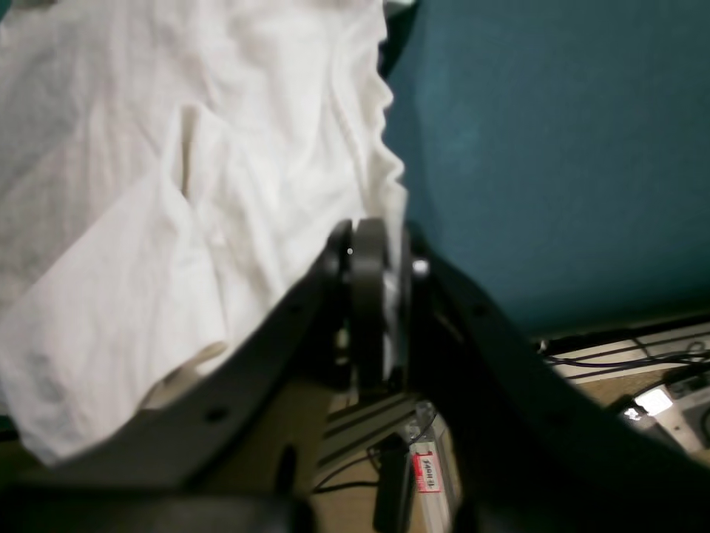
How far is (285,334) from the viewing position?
77 mm

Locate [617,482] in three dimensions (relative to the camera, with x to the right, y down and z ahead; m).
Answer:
(0.030, 0.025, 0.044)

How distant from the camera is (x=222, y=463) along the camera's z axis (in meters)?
0.052

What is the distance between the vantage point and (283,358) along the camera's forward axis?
71mm

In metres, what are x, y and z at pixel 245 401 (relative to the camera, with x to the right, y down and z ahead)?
(-0.016, 0.020, 0.062)

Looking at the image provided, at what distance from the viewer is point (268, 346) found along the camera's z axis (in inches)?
2.91

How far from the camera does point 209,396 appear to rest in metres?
0.063

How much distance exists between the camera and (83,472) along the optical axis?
0.050 m

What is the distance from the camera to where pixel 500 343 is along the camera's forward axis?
70 mm

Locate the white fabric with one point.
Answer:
(135, 186)

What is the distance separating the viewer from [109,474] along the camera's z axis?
4.9cm
